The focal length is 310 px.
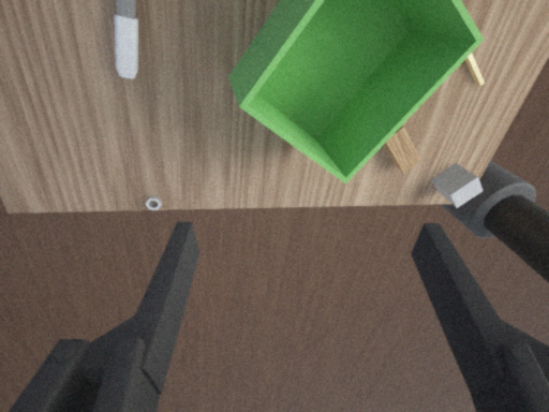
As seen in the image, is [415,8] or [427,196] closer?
[415,8]

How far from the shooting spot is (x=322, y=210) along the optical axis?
1606 millimetres

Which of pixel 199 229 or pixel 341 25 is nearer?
pixel 341 25

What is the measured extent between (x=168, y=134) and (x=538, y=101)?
1.901 metres

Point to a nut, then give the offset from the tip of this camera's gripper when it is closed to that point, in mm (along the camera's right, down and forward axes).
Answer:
(153,205), offset (-133, -13, 190)

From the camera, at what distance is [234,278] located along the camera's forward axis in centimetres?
175.6

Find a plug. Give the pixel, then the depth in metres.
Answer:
(127,38), 0.217 metres

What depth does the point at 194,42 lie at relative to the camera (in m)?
0.237

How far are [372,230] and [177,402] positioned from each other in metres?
2.053

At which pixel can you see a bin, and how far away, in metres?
(350, 72), 0.273 metres

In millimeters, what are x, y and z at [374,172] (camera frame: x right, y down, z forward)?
(113, -38, 346)

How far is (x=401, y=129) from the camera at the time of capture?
0.301 metres

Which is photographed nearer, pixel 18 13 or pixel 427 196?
pixel 18 13

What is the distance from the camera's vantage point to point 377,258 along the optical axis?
6.311 ft

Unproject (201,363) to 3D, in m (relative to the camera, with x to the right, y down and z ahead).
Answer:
(-0.521, 1.115, 2.178)

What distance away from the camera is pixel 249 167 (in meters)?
0.309

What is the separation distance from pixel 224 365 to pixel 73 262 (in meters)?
1.342

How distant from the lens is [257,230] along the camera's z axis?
1.589m

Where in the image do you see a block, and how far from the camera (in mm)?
[402, 150], 316 mm

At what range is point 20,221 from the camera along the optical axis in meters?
1.290

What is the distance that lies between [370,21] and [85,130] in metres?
0.253
